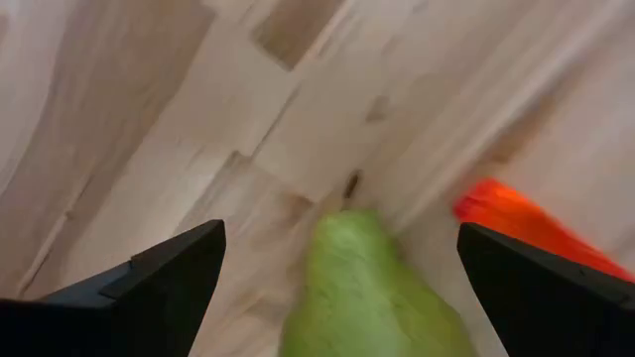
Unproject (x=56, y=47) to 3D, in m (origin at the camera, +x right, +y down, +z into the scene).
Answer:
(-0.102, -0.052, 0.123)

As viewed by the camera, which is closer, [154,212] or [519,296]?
[519,296]

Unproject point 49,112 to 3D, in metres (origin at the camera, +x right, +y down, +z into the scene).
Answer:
(-0.112, -0.028, 0.132)

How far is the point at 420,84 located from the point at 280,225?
3.67 inches

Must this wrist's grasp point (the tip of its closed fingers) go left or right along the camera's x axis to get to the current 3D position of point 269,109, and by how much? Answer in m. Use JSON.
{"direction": "left", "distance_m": 0.032}

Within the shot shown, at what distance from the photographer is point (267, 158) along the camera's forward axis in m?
0.147

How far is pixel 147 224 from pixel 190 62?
0.263ft

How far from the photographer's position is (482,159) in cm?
15.6

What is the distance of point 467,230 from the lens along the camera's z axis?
0.102 m

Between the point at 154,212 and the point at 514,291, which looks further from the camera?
the point at 154,212

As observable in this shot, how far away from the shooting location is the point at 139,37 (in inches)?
4.88

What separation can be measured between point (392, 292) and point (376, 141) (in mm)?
71

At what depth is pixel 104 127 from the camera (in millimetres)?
136

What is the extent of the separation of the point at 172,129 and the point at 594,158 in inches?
8.05

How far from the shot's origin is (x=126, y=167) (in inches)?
5.64

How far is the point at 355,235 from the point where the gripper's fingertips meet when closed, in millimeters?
48

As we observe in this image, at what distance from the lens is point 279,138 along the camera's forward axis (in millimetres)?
144

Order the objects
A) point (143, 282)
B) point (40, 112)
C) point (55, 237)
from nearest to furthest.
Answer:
point (143, 282) → point (40, 112) → point (55, 237)

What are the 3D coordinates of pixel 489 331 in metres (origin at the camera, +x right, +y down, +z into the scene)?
(0.109, 0.096, 0.203)

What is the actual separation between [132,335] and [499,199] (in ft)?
0.512

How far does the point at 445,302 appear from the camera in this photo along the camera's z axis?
0.177 meters

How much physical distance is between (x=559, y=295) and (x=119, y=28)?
0.532 feet

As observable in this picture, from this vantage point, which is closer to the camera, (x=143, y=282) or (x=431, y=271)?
(x=143, y=282)

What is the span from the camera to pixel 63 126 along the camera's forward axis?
0.134m

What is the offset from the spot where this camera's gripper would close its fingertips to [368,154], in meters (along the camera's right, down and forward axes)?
(0.013, -0.032, 0.041)

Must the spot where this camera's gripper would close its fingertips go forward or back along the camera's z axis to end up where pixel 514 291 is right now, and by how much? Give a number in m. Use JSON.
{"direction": "back", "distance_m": 0.029}

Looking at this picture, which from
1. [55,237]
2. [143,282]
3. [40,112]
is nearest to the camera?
[143,282]
